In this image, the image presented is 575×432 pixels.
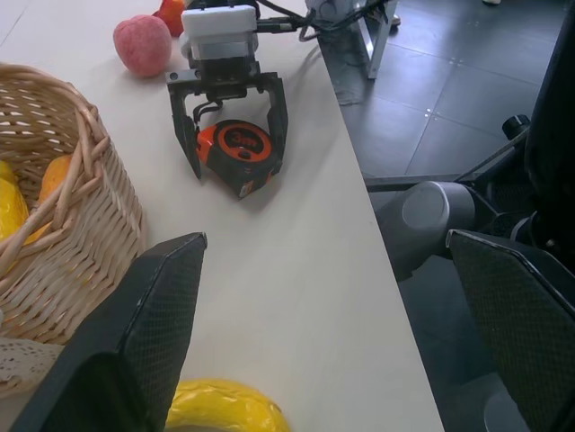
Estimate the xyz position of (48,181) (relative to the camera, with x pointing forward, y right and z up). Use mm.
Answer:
(249, -167, 26)

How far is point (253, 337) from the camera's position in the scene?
23.3cm

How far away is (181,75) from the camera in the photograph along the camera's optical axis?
284mm

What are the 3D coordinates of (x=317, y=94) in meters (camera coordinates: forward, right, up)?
(0.388, 0.037, 0.137)

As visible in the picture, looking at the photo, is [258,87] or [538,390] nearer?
[538,390]

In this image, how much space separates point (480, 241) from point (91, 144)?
19.3cm

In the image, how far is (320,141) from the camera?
344 millimetres

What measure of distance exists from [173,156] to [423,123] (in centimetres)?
125.5

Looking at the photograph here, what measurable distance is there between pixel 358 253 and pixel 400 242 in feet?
0.74

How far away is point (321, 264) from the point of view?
26.6cm

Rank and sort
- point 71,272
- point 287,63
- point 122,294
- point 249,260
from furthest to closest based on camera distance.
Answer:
point 287,63, point 249,260, point 71,272, point 122,294

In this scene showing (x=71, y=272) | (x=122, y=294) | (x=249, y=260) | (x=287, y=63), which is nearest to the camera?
(x=122, y=294)

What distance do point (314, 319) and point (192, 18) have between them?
0.22 metres

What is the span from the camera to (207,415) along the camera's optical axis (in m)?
0.18

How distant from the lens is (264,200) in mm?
302

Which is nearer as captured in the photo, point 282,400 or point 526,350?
point 526,350

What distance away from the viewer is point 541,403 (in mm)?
66

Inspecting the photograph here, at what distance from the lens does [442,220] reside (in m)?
0.42

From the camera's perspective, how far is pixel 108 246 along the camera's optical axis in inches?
8.24

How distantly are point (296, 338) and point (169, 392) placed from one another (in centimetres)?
16.9

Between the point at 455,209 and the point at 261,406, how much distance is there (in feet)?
1.09

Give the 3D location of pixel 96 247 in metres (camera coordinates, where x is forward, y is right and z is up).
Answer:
(0.199, -0.105, -0.016)

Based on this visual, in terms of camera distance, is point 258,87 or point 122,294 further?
point 258,87
